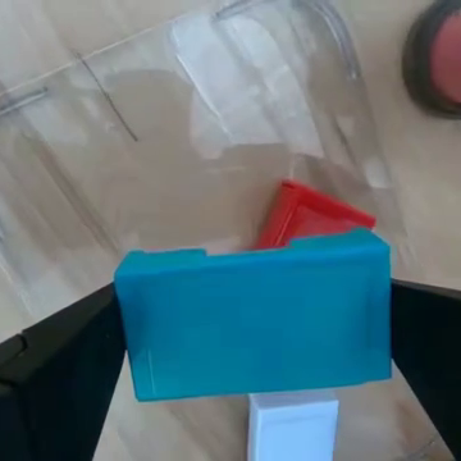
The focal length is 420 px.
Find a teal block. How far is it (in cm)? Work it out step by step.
Pixel: (251, 307)
Endpoints: (125, 330), (390, 303)
Size in the image = sqrt((390 - 125)^2 + (330 - 303)^2) = 266 px
Real size: about 6.1 cm
Depth = focal length * real size / size in the image = 420 * 6.1 / 266 = 9.6 cm
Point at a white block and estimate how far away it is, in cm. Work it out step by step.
Pixel: (293, 429)
Endpoints: (249, 425), (337, 425)
Size in the image = 337 - 249 = 88 px
Real size: about 3.7 cm
Depth = focal length * real size / size in the image = 420 * 3.7 / 88 = 17.7 cm
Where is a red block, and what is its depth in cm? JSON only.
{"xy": [304, 214], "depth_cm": 16.2}
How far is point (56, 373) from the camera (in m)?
0.068
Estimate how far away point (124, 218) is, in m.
0.155
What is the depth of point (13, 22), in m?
0.132
